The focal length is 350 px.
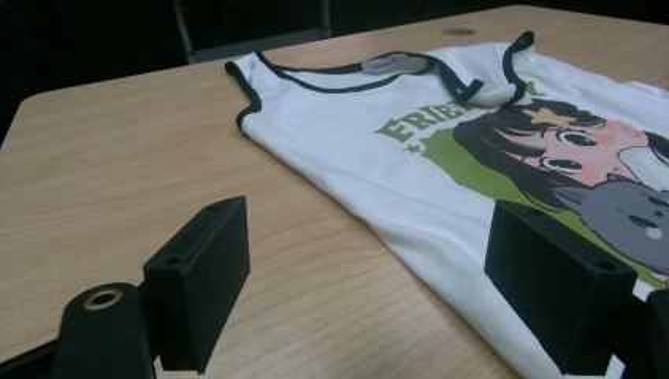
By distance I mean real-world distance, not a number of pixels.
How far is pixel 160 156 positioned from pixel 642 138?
13.71 inches

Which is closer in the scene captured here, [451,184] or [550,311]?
[550,311]

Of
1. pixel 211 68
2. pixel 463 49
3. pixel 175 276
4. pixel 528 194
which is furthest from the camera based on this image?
pixel 211 68

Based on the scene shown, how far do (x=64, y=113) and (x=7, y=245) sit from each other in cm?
19.3

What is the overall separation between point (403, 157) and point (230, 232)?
16.4 cm

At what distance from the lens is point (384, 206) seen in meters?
0.18

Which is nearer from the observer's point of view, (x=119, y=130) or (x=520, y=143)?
(x=520, y=143)

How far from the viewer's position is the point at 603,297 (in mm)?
64

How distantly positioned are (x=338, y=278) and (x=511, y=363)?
0.07m

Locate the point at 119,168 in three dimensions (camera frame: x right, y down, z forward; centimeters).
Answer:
(-15.3, -1.5, 24.4)

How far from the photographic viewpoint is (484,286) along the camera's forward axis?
5.65 inches

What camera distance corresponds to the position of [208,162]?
0.24 m

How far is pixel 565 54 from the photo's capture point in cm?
40.7

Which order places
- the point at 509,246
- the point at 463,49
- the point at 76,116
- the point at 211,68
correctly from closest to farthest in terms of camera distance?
the point at 509,246 → the point at 76,116 → the point at 463,49 → the point at 211,68

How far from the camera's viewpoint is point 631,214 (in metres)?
0.18

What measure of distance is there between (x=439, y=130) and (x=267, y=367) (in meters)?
0.20

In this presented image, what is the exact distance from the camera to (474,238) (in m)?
0.17

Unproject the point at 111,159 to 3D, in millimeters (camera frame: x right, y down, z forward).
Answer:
(-166, -22, 255)

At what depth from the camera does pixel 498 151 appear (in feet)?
0.77

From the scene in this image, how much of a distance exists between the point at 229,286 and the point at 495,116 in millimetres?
260

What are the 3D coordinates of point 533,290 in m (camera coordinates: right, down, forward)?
(0.047, 0.024, 0.081)

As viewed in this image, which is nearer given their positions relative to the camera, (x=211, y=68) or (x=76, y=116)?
(x=76, y=116)

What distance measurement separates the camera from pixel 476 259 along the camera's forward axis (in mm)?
159
